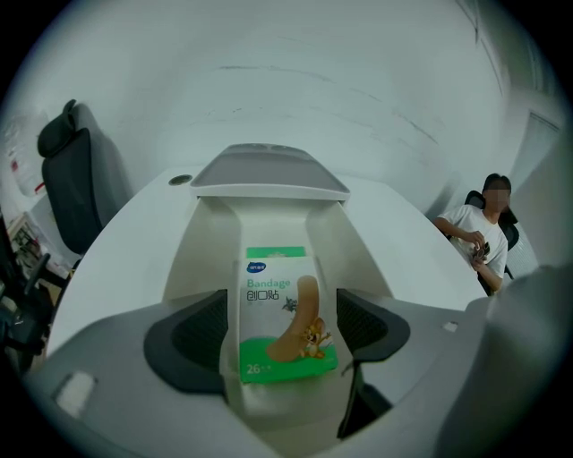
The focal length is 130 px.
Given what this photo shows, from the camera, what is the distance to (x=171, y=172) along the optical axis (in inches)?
13.42

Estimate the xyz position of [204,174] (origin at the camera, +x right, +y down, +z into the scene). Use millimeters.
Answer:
(-105, -66, 151)

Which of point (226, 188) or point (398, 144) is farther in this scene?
point (398, 144)

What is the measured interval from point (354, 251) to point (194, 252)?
0.159 metres

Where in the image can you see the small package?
(282, 313)

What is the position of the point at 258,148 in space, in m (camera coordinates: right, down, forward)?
(-0.063, -0.172, 0.270)

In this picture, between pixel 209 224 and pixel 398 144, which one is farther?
pixel 398 144

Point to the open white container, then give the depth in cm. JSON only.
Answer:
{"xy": [201, 241], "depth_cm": 13.1}

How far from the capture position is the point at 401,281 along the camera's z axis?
0.572 ft

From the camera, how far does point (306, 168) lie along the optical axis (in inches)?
8.11

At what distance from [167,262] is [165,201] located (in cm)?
17.2

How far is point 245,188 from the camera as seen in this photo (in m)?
0.136

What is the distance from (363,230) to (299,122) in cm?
36.9

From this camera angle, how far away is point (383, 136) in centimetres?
40.4

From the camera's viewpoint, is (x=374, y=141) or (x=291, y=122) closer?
(x=291, y=122)

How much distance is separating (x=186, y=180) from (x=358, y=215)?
0.450m

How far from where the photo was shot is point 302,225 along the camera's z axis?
0.218 metres

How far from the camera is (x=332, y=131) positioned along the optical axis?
38.9 centimetres

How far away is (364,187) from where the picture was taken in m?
0.428
